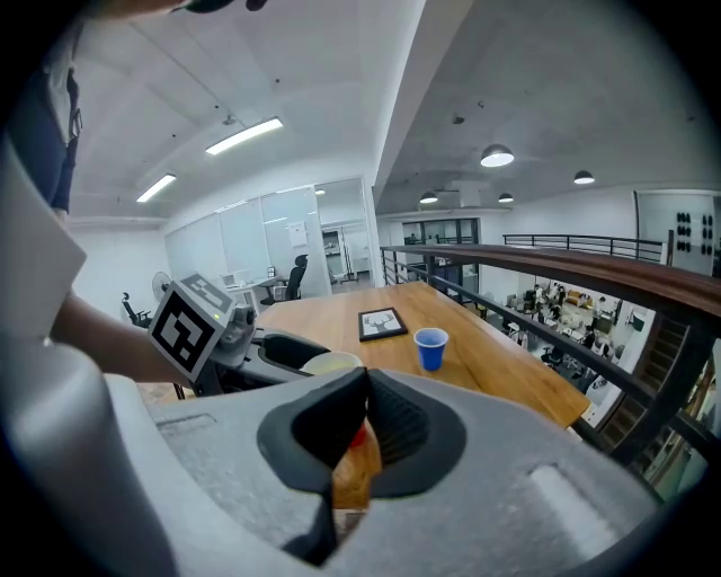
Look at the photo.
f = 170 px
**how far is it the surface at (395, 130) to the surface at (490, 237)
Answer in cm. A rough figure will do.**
574

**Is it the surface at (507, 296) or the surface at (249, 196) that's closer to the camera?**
surface at (249, 196)

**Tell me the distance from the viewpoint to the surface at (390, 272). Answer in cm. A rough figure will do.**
334

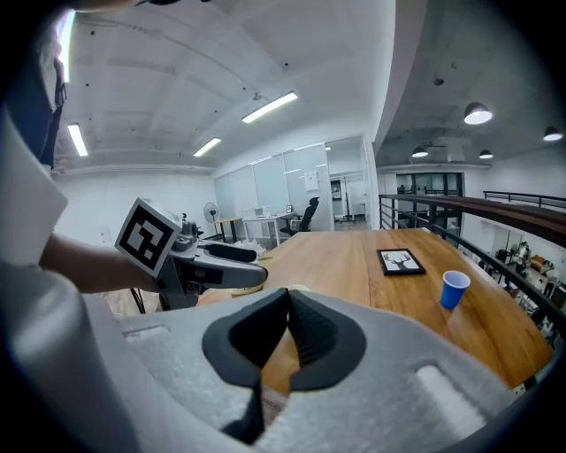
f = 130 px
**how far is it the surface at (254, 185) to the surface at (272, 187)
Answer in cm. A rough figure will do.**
67

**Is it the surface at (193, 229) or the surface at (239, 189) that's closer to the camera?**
surface at (193, 229)

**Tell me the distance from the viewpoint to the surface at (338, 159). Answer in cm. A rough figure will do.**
379

